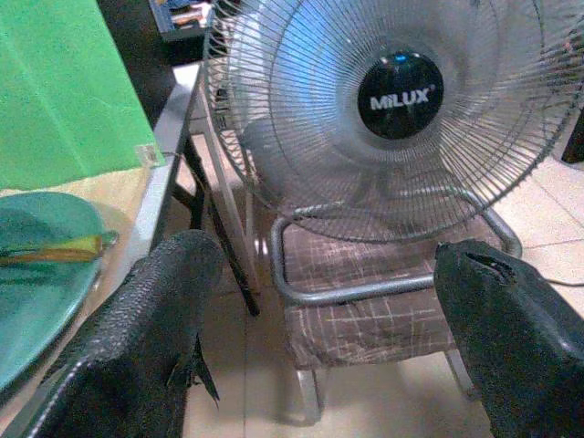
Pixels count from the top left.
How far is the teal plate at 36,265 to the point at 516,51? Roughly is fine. Roughly 17 inches.
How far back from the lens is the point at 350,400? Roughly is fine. Estimated at 32 inches.
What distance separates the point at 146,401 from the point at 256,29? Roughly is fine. 14 inches
